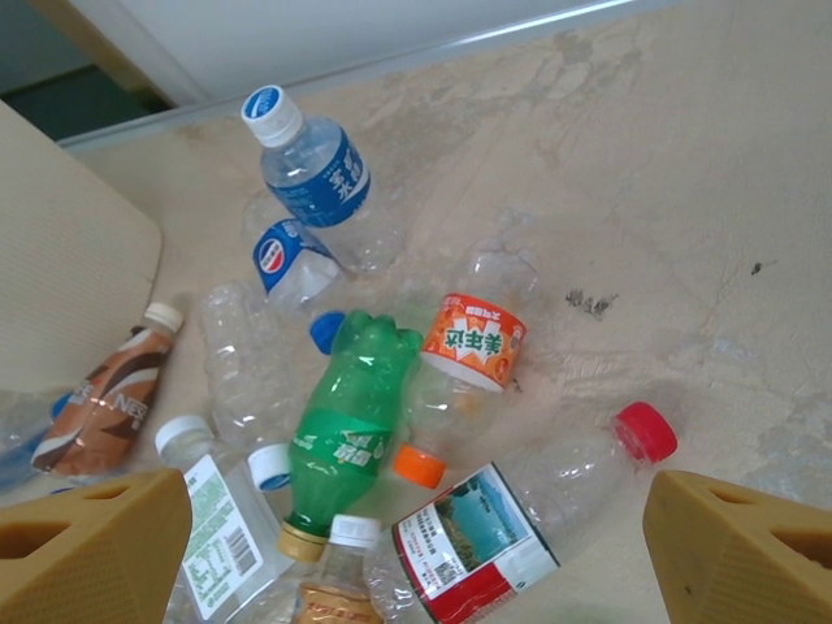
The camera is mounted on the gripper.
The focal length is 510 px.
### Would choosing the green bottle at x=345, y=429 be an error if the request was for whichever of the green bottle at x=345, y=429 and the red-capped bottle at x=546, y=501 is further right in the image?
yes

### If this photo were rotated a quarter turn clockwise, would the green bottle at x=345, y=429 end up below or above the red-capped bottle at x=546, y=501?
above

